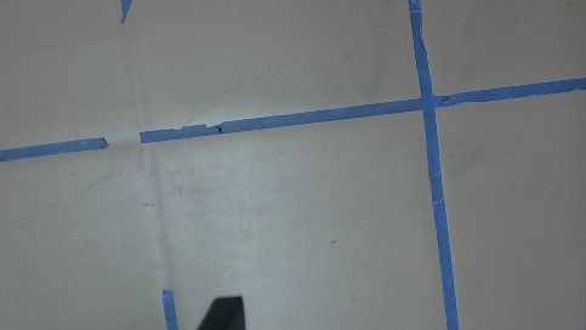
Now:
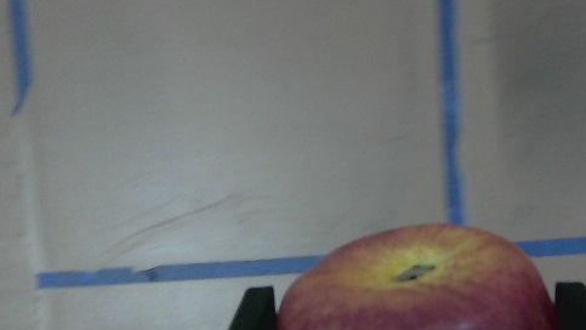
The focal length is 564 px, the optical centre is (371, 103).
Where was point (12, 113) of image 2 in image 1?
[121, 22]
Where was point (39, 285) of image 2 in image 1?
[142, 140]
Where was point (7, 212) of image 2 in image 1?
[120, 91]
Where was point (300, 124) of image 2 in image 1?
[315, 19]
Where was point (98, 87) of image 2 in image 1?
[179, 2]
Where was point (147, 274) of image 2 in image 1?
[217, 128]
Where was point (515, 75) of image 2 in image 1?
out of view
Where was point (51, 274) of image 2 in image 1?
[150, 132]
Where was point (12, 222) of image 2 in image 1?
[123, 98]
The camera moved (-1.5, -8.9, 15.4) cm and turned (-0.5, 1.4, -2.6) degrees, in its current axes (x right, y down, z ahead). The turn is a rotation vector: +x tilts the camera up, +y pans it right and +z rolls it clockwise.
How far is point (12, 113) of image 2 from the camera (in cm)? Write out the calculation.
In image 1: (121, 22)
Lens distortion: small
Corrected for the turn = (121, 22) rotated by (0.5, -1.4, 2.6) degrees = (108, 4)
Parallax in y = 4 - 113 = -109 px
Pixels from centre = 4 - 103 = -99 px
Depth = (focal length * move down - pixels from centre * move ahead) / parallax = (564 * (-8.9) - (-99) * 15.4) / (-109) = (-5019.6 - (-1524.6)) / (-109) = -3495 / (-109) = 32.1 cm
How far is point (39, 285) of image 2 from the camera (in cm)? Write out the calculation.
In image 1: (142, 140)
Lens distortion: small
Corrected for the turn = (142, 140) rotated by (0.5, -1.4, 2.6) degrees = (125, 125)
Parallax in y = 125 - 285 = -160 px
Pixels from centre = 125 - 103 = 22 px
Depth = (focal length * move down - pixels from centre * move ahead) / parallax = (564 * (-8.9) - 22 * 15.4) / (-160) = (-5019.6 - 338.8) / (-160) = -5358.4 / (-160) = 33.5 cm
